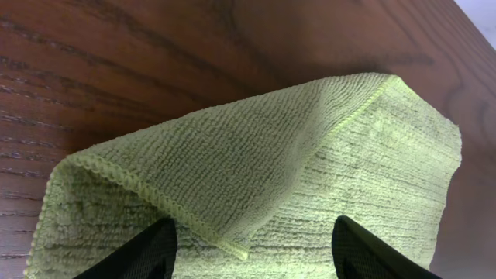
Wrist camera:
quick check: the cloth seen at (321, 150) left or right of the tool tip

right

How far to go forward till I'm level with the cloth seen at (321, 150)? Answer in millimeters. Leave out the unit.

58

